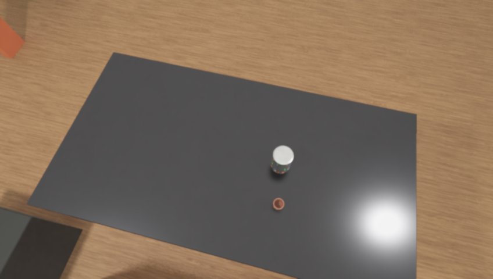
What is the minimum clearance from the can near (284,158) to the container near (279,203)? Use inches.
4
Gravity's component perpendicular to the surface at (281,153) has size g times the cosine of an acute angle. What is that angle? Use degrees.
0
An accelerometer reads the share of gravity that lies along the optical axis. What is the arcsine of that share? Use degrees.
65
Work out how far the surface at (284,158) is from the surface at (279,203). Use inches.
7
